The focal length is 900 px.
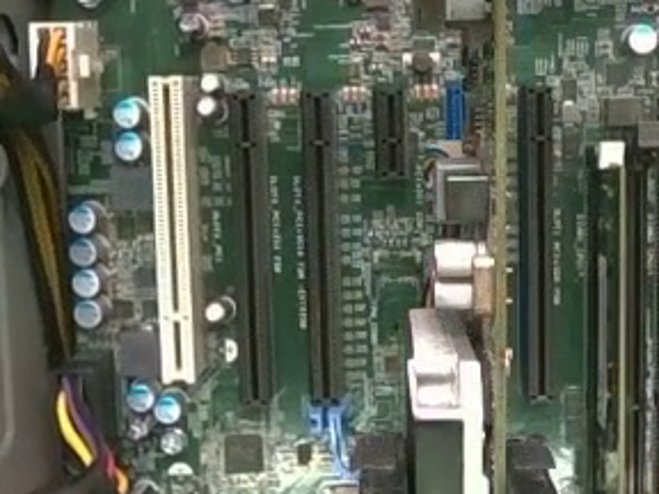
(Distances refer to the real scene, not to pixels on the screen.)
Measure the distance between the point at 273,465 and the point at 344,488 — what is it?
0.072ft

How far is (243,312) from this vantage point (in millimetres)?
261

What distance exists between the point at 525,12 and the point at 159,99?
0.105 meters

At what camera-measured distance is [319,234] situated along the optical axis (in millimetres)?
254

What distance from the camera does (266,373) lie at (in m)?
0.262

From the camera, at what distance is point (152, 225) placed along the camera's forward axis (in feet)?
0.874

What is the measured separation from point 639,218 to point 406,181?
0.219 feet

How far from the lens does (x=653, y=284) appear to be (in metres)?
0.253

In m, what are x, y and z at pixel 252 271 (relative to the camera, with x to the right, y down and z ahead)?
(-0.021, 0.007, 0.258)

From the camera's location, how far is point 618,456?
0.851ft

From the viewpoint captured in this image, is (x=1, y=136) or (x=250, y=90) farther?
(x=250, y=90)

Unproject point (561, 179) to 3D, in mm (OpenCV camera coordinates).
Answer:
(67, -19, 254)

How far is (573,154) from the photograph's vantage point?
0.826 feet

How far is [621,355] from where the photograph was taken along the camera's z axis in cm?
25.5

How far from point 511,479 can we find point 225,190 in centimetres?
14.9

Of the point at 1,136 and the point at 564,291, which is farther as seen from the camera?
the point at 564,291

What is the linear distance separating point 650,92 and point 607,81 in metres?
0.013

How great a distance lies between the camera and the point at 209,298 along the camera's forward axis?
0.875 ft

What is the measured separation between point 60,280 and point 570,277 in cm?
14.6

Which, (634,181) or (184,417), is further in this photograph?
(184,417)

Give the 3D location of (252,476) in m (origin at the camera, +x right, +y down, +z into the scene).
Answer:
(-0.022, 0.068, 0.275)
